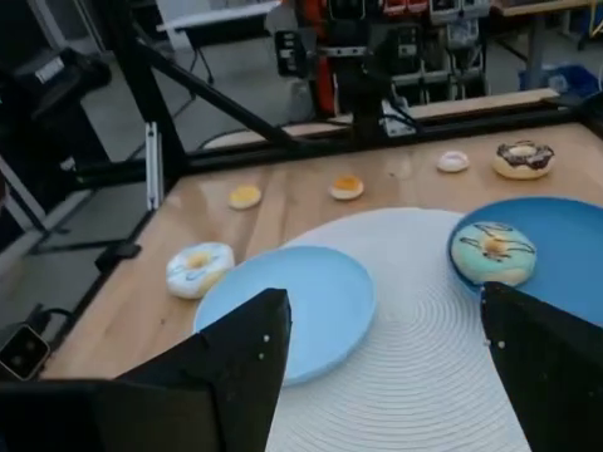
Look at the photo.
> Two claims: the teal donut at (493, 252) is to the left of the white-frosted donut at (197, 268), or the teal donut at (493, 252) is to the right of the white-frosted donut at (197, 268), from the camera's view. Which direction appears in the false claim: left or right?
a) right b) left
b) left
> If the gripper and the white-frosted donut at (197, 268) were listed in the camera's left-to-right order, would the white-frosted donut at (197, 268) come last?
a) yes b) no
b) no
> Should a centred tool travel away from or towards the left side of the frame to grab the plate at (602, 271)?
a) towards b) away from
b) away from
